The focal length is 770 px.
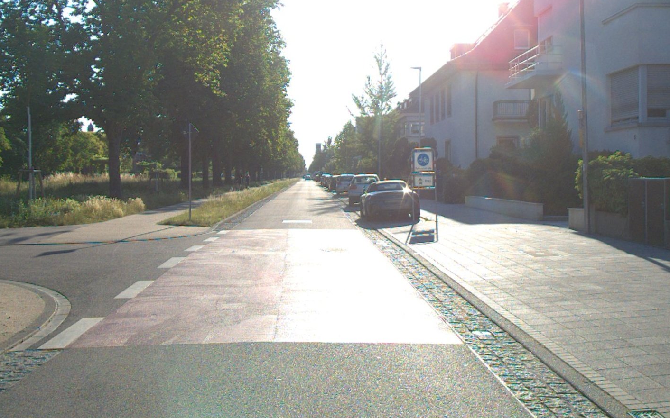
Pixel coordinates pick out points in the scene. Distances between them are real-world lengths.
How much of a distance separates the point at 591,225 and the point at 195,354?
1284 cm

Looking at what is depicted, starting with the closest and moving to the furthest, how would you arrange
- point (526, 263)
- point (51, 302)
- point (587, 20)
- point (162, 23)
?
1. point (51, 302)
2. point (526, 263)
3. point (587, 20)
4. point (162, 23)

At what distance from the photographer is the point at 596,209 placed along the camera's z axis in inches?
693

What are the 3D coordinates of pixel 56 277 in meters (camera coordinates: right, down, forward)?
(-4.37, 1.03, 12.02)

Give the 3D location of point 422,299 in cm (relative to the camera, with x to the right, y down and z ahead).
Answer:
(110, 109, 976)

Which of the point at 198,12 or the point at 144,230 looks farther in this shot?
the point at 198,12

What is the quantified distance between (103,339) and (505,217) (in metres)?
17.7

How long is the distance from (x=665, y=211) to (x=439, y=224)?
9.03 metres

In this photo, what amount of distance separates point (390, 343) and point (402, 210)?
61.3 ft

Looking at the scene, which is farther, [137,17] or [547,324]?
[137,17]

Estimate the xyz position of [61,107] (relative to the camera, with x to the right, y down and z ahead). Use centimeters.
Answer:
(-1146, -404, 3187)

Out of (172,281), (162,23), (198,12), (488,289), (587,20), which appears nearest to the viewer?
(488,289)

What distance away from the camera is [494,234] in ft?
59.2

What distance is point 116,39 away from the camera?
103ft

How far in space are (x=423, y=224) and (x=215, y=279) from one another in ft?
40.9

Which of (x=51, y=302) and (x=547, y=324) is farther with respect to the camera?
(x=51, y=302)

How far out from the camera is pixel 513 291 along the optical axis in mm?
10179

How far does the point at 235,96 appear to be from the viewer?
52808mm

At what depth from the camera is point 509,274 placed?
11.6m

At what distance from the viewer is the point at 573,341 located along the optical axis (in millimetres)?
7208

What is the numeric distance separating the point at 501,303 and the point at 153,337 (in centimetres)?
423

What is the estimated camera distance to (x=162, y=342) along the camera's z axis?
732 cm

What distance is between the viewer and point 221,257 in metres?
14.3
